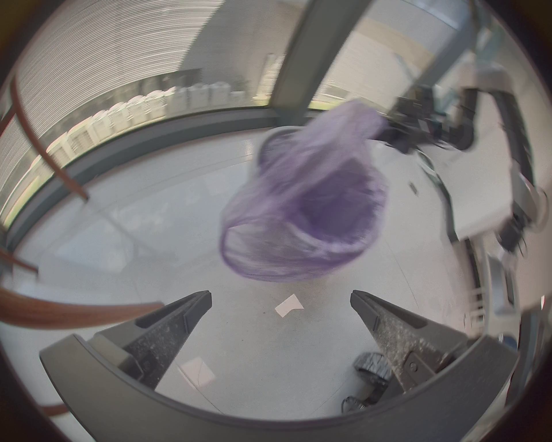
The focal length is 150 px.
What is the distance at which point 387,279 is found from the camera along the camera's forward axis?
467 mm

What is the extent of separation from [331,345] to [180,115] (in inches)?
34.27

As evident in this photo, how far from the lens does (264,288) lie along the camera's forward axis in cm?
34.4

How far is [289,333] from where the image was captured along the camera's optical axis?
0.315m

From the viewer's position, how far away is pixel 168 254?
0.302m

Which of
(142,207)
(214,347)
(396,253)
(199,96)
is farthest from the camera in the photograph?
(396,253)

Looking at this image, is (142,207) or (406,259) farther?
(406,259)

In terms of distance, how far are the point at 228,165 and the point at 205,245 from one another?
0.876 ft

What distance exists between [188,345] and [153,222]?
0.991 ft

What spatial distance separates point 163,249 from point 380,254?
0.705 m

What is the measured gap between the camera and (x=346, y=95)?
73.7cm

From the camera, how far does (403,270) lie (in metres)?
0.519

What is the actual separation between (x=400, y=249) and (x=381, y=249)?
15.9cm

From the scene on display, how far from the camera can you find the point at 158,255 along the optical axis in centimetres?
29.2

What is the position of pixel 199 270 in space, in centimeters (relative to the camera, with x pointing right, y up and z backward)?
(-17.7, -11.3, -31.3)

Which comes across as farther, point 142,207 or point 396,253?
point 396,253

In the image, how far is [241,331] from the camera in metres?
0.287

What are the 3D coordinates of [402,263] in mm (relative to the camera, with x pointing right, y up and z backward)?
(567, -185, -533)

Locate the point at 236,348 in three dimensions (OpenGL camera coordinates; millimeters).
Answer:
(-88, -283, -267)

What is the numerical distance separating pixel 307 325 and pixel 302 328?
0.016 meters

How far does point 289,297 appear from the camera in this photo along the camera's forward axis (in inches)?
13.88

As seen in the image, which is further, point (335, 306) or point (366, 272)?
point (366, 272)

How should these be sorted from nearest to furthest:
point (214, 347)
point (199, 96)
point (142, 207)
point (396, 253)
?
point (214, 347), point (142, 207), point (199, 96), point (396, 253)
